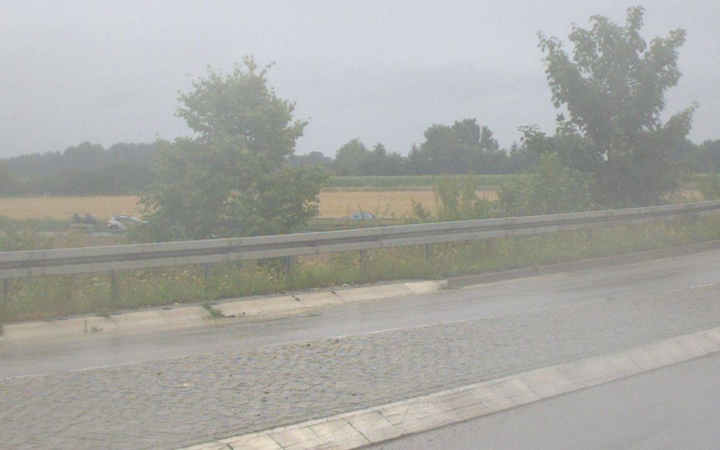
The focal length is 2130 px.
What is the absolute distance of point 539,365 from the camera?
16829 millimetres

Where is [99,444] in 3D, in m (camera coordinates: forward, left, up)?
(11.76, 1.44, -1.20)

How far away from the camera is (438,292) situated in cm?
3054

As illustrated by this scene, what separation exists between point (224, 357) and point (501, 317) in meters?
5.42

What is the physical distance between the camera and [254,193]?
36.7 metres

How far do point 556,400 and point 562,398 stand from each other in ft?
1.04

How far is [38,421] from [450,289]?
18528 millimetres

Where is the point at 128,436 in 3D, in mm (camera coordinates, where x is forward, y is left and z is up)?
(12137, 1318, -1194)

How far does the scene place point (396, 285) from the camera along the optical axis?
30167 mm

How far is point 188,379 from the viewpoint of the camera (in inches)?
607

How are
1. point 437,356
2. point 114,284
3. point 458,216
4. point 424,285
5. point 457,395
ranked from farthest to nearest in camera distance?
point 458,216 → point 424,285 → point 114,284 → point 437,356 → point 457,395

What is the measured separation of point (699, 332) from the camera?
67.4 feet

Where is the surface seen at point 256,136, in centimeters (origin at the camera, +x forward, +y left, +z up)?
(3718, 180, 153)

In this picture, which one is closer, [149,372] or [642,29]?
[149,372]

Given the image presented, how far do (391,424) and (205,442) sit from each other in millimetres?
1848

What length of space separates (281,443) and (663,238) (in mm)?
27339

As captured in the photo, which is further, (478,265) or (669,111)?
(669,111)

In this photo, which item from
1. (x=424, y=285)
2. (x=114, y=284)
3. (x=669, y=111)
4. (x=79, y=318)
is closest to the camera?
(x=79, y=318)

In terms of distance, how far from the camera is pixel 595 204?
140 ft

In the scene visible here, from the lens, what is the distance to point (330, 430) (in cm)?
1280

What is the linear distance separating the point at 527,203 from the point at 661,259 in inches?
200

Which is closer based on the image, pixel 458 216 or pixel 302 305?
pixel 302 305

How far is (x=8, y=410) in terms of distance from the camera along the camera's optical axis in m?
13.5
